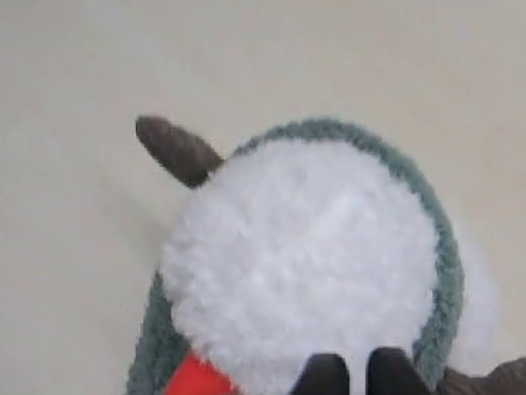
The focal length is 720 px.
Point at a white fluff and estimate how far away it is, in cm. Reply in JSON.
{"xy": [298, 256], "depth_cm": 24.2}
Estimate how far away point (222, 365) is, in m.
0.255
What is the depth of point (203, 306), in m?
0.258
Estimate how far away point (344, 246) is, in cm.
24.2
